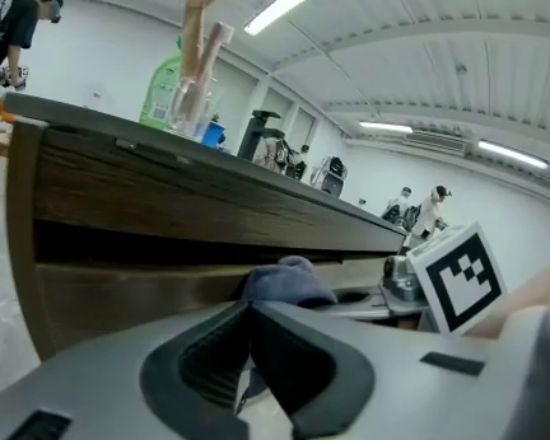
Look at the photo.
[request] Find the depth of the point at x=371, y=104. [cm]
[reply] about 315.6cm
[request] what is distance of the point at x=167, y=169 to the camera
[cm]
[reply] about 9.7cm
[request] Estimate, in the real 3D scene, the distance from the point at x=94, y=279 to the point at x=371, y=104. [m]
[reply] about 4.238m
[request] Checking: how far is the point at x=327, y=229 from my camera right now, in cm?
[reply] about 23.1cm
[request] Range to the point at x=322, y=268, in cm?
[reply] about 27.9cm
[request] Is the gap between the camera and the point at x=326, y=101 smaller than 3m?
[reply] no
